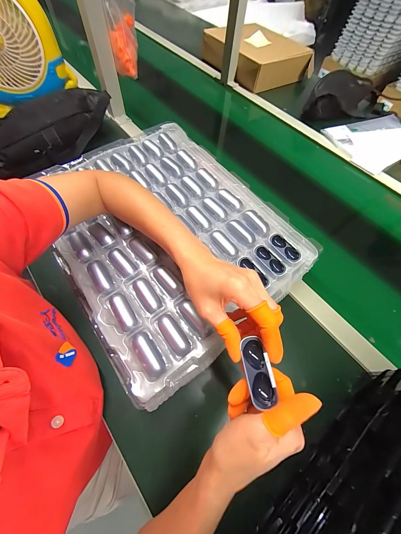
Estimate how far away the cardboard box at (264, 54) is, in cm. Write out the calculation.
Opposite edges: (203, 33), (302, 77)
Physical span ≈ 40.9 cm
Span in pixels = √((302 - 203)² + (77 - 33)²) = 108 px
Focal length ≈ 210 px
Distance from the camera = focal length × physical span / span in pixels = 210 × 40.9 / 108 = 79.5 cm
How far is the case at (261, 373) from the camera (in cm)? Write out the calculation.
Opposite edges: (250, 335), (267, 410)
Physical span ≈ 6.9 cm
Span in pixels = √((267 - 250)² + (410 - 335)²) = 77 px
Distance from the camera = focal length × physical span / span in pixels = 210 × 6.9 / 77 = 18.8 cm
